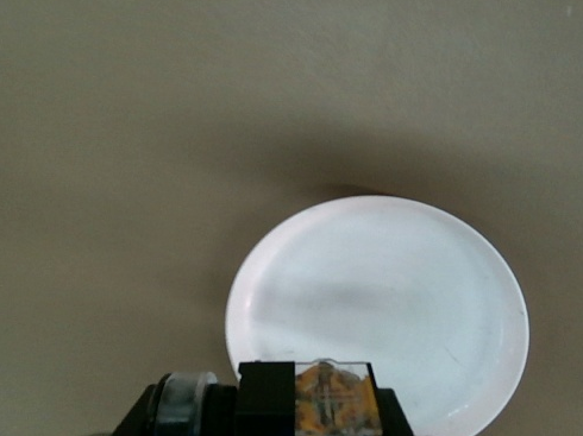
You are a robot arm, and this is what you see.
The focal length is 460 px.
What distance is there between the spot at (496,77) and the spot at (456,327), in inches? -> ~6 in
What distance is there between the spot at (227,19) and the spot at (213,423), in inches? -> ~9 in
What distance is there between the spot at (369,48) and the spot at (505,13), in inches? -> ~3 in
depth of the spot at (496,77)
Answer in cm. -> ~25 cm
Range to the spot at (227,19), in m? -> ~0.27 m
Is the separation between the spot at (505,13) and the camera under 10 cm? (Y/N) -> N
